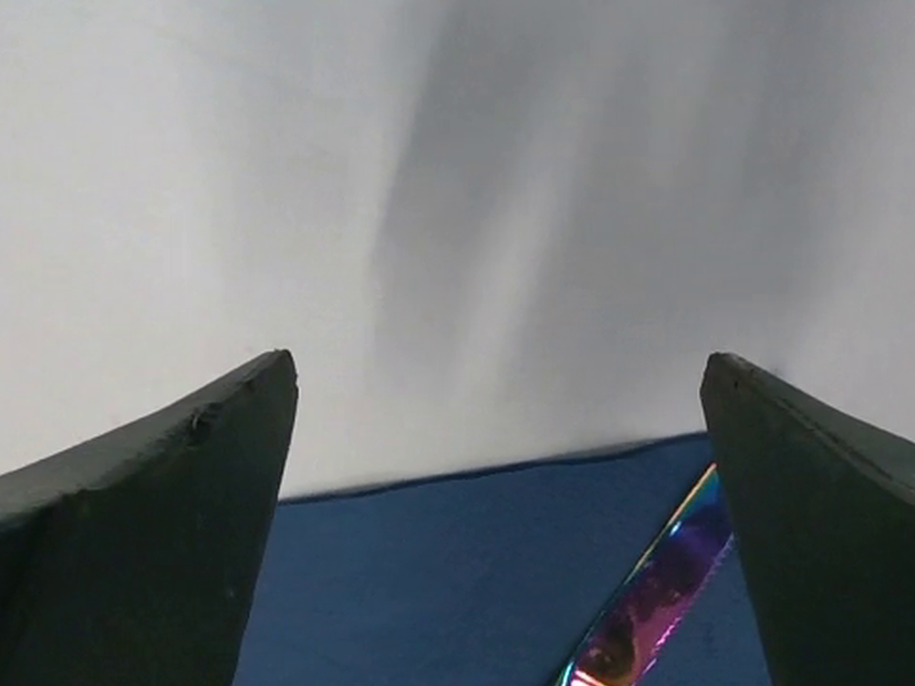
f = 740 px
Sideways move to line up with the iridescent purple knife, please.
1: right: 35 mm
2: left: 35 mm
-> 1
